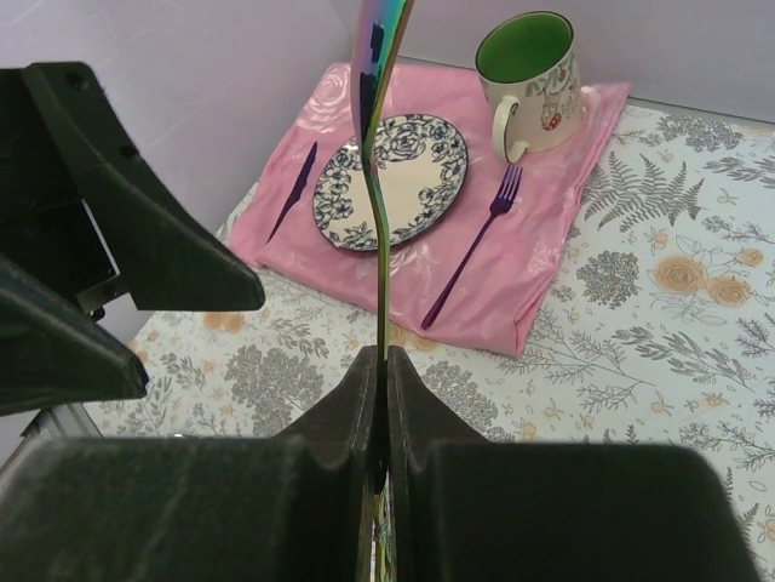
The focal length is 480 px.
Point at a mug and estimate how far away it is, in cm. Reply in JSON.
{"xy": [526, 60], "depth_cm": 53.0}
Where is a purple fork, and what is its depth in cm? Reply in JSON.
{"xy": [501, 205], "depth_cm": 54.6}
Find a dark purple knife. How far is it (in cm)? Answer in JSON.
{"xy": [299, 184], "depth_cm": 70.8}
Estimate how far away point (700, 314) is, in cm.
41.8
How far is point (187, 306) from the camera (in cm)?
18.6
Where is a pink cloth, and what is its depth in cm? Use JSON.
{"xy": [488, 314], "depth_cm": 47.3}
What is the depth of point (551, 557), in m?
0.029
